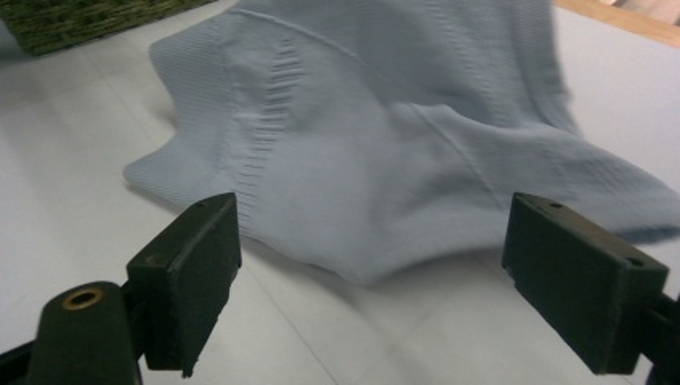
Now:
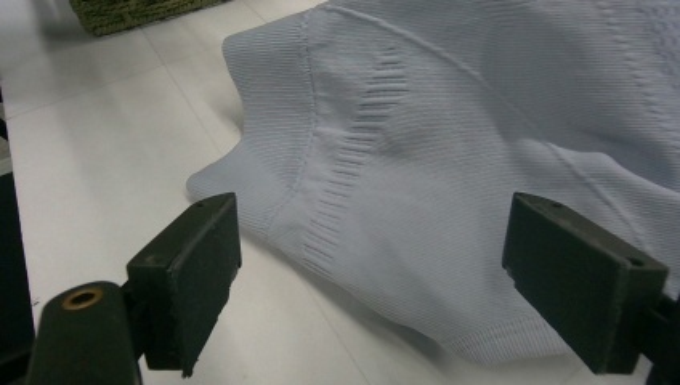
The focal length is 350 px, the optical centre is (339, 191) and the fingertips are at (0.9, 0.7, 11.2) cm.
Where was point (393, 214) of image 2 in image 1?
[300, 176]
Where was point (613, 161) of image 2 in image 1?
[452, 109]
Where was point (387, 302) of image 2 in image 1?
[294, 245]
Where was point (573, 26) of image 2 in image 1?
[408, 9]
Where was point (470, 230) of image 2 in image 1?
[360, 180]
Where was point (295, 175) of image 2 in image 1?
[219, 156]
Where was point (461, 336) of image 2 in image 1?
[351, 261]
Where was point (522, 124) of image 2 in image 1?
[393, 91]
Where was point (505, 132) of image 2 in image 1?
[382, 99]
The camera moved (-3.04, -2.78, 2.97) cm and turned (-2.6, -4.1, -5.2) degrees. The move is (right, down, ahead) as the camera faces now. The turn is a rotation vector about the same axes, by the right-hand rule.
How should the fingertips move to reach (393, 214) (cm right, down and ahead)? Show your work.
Match in image 1: (300, 176)
Lens distortion: small
Corrected for the turn = (300, 176) rotated by (2.6, 4.1, 5.2) degrees = (327, 158)
Shift in x = 327 - 393 = -66 px
Pixels from centre = 327 - 339 = -12 px
Depth = (focal length · move right - pixels from centre · move ahead) / shift = (350 · (-3.04) - (-12) · 2.97) / (-66) = (-1064 - (-35.64)) / (-66) = -1028.36 / (-66) = 15.6 cm
Right of the camera = (x - centre x) · depth / focal length = (393 - 339) · 15.6 / 350 = 2.4 cm
Down from the camera = (y - centre y) · depth / focal length = (214 - 191) · 15.6 / 350 = 1.0 cm
Offset = (right, down, depth) - fingertips = (2.4, 1.0, 15.6) - (0.9, 0.7, 11.2) = (1.5, 0.3, 4.4) cm
Between the fingers? no
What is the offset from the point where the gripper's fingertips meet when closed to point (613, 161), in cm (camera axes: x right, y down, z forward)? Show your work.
Match in image 1: (452, 109)
Lens distortion: small
Corrected for the turn = (452, 109) rotated by (2.6, 4.1, 5.2) degrees = (490, 102)
Shift in x = 490 - 613 = -123 px
Pixels from centre = 490 - 339 = 151 px
Depth = (focal length · move right - pixels from centre · move ahead) / shift = (350 · (-3.04) - 151 · 2.97) / (-123) = (-1064 - 448.47) / (-123) = -1512.47 / (-123) = 12.3 cm
Right of the camera ≈ 9.8 cm
Down from the camera ≈ -1.1 cm
Offset = (right, down, depth) - fingertips = (9.8, -1.1, 12.3) - (0.9, 0.7, 11.2) = (8.9, -1.8, 1.1) cm
Between the fingers? no
